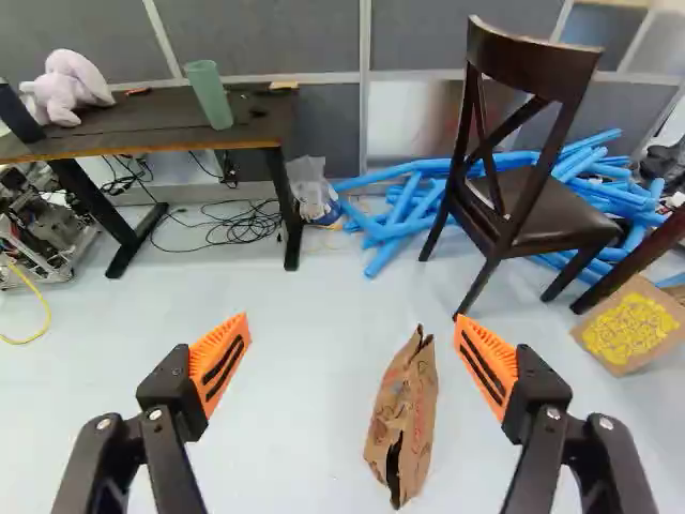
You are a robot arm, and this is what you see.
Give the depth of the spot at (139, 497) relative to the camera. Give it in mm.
approximately 713 millimetres
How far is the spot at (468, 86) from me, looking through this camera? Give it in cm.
approximately 73.3 centimetres
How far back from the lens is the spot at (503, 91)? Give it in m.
approximately 1.290 metres
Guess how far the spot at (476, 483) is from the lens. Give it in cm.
approximately 72.4 centimetres
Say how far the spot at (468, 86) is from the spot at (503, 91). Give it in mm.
approximately 804 millimetres
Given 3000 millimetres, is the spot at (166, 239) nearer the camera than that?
yes
